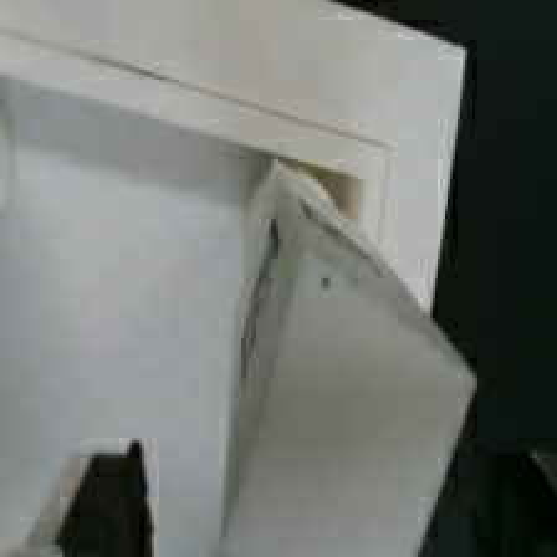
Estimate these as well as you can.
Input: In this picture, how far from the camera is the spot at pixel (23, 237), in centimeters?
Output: 14.6
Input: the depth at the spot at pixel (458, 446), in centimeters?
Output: 17.6
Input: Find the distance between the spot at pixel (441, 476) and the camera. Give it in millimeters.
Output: 63
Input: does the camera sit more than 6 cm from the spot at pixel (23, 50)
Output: yes
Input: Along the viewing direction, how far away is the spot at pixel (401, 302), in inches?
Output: 2.7
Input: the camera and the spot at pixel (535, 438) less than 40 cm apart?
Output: yes
